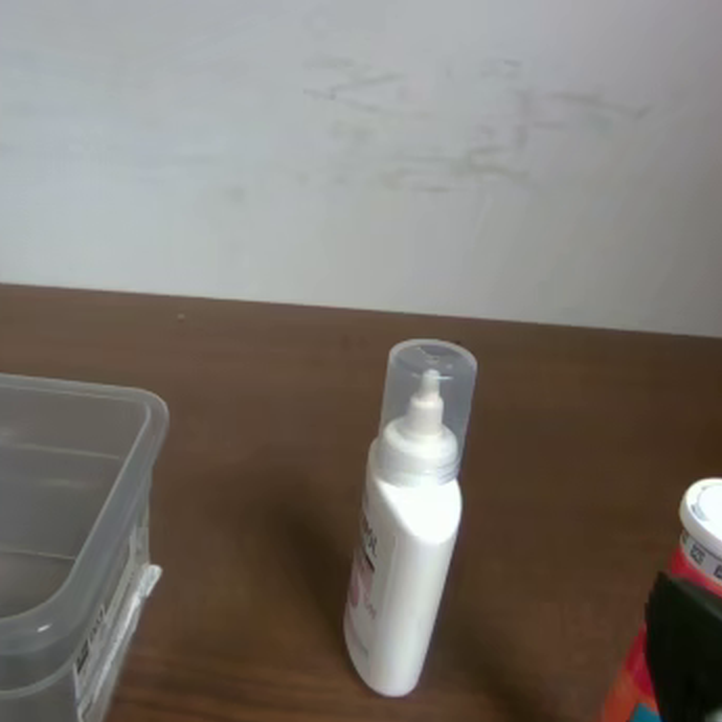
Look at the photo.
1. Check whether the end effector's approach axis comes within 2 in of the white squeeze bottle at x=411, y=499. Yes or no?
no
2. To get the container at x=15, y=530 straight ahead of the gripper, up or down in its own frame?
down
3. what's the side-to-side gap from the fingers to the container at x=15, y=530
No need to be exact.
left: 5 in
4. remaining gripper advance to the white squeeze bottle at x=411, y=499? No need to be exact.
5 in
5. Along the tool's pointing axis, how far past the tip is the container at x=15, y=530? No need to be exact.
8 in
